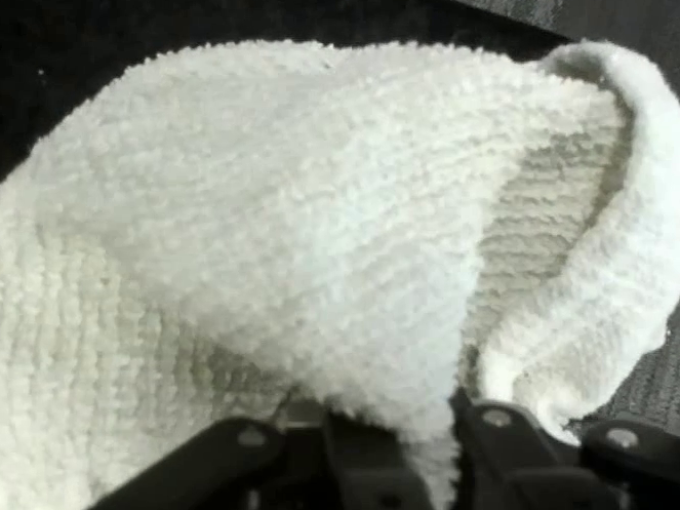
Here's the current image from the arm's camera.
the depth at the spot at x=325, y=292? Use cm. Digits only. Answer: 13.0
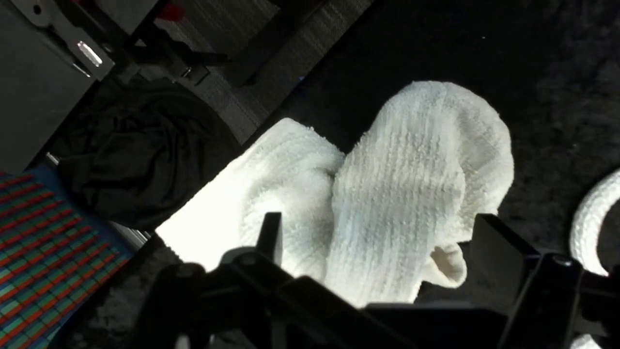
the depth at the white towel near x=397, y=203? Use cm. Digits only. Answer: 16.9
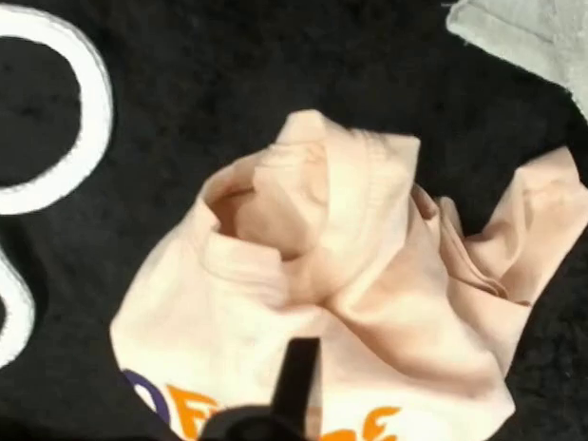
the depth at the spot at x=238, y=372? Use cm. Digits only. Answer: 28.7
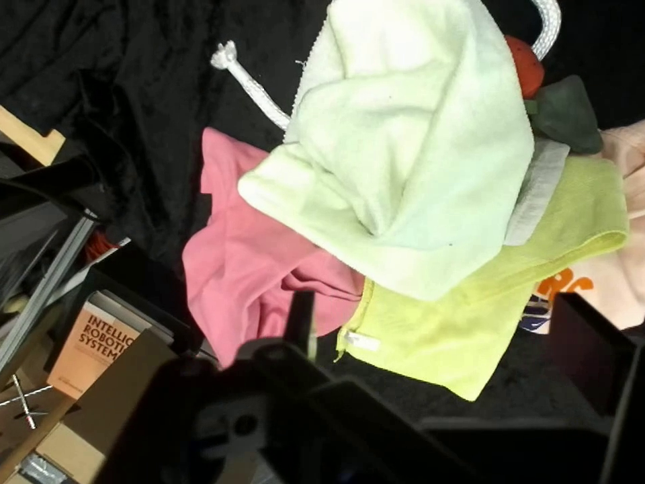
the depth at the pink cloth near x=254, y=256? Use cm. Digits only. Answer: 41.3
